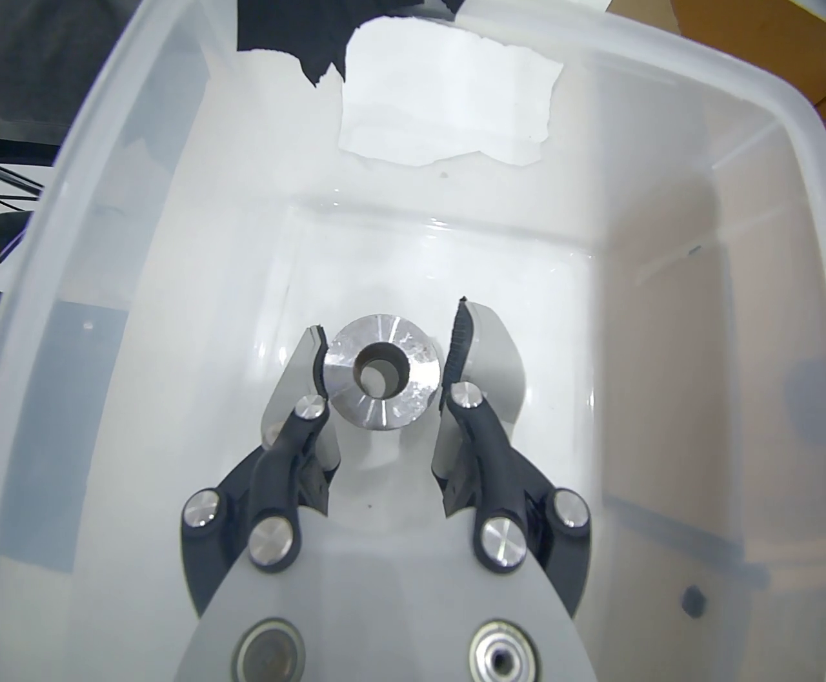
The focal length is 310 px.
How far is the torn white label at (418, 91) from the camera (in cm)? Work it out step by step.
Physical size: about 6.9 cm
Endpoints: (345, 82), (549, 109)
Size in the image = sqrt((549 - 345)^2 + (109 - 82)^2) = 206 px
Depth = focal length * physical size / size in the image = 310 * 6.9 / 206 = 10.4 cm
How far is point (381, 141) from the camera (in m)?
0.123
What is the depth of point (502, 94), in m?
0.097
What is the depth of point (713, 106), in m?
0.086
